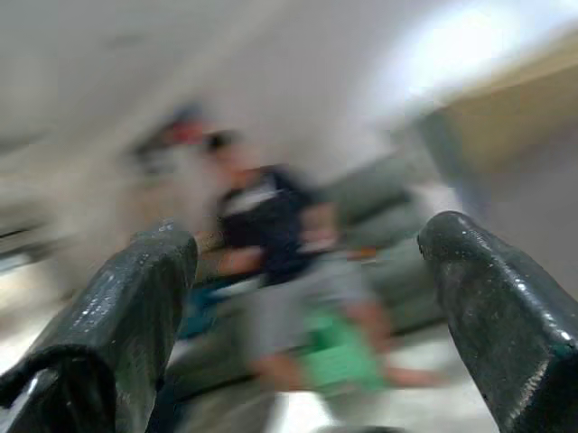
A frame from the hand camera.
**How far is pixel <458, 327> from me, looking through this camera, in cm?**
8.1

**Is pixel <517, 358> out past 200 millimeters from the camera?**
Nope

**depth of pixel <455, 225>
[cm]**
9.1

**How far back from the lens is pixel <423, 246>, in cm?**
10.5

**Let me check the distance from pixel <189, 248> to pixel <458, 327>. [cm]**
6.5

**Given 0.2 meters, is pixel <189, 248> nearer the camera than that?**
Yep

